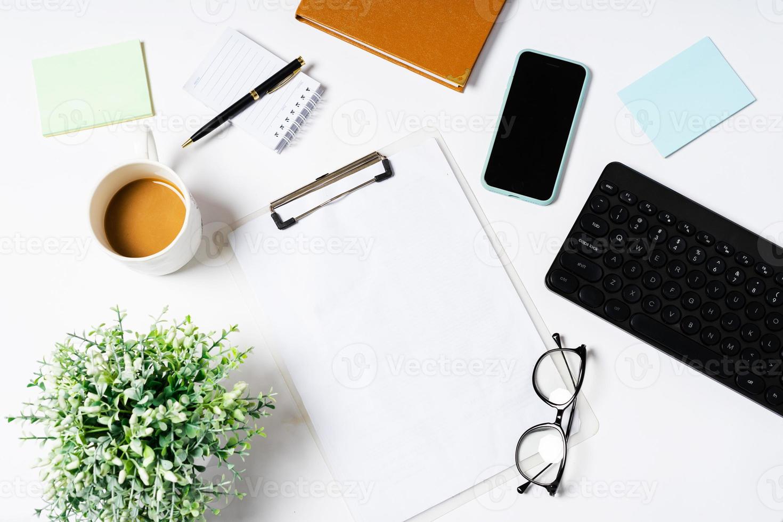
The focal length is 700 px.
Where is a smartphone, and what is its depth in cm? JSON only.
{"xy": [535, 128], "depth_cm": 66.9}
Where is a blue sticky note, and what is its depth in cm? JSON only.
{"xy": [685, 97], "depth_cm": 68.0}
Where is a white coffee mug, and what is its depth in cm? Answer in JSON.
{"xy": [181, 238], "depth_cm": 58.2}
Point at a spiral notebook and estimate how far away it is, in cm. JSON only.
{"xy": [245, 76], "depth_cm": 67.2}
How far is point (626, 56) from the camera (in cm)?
68.7
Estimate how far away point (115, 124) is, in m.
0.668
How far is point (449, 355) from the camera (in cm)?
63.9
